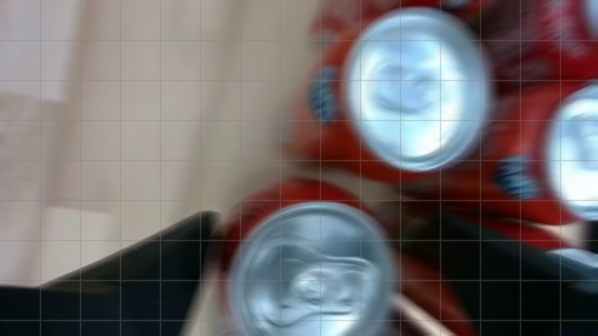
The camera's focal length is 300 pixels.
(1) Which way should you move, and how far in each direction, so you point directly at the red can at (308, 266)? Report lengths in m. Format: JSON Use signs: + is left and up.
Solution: {"left_m": 0.007, "up_m": -0.003}
